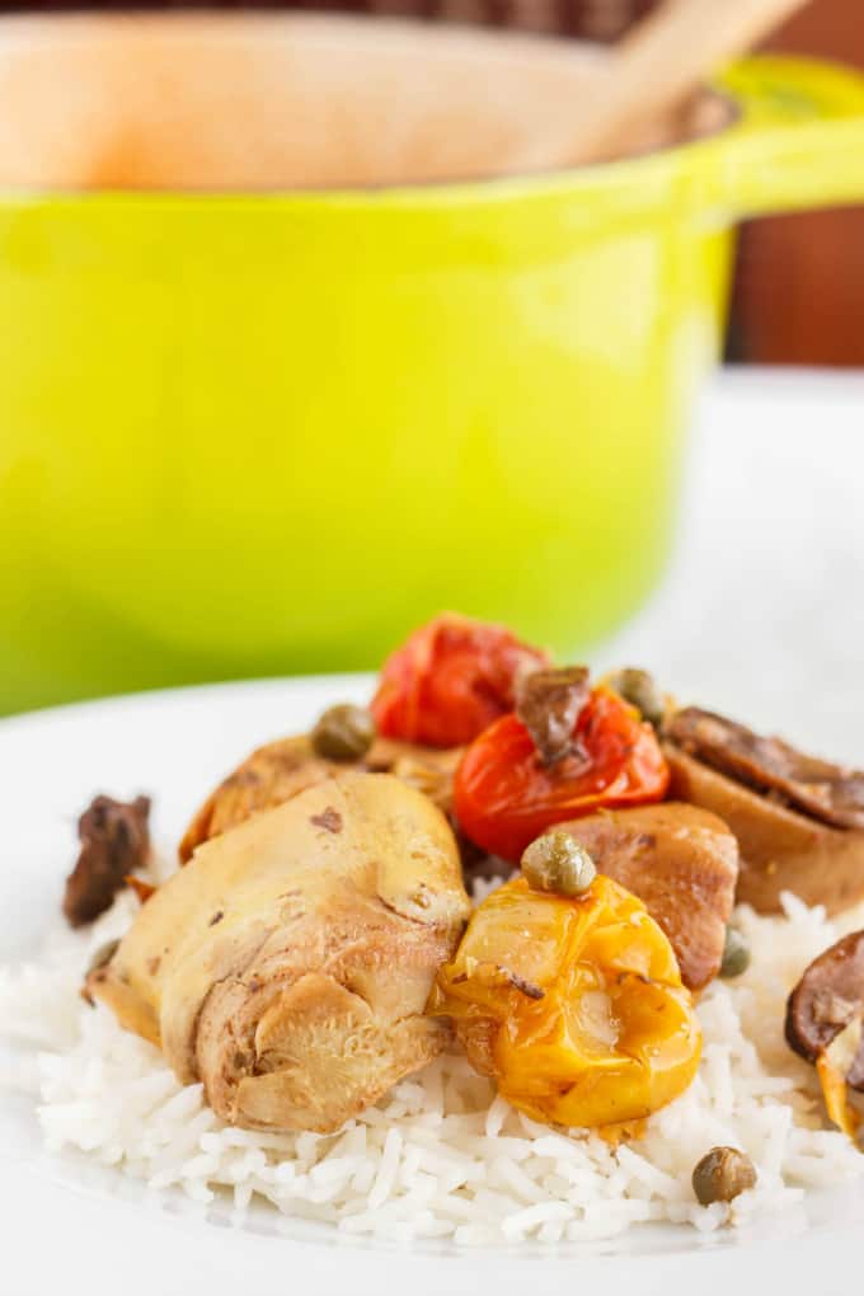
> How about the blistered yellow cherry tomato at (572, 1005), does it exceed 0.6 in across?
Yes
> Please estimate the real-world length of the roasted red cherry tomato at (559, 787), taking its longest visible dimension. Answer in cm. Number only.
2.5
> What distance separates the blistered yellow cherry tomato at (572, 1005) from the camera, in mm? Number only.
316
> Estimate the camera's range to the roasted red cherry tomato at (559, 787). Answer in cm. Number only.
34.8
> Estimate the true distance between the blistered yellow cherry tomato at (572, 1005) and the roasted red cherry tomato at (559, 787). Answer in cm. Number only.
3.9
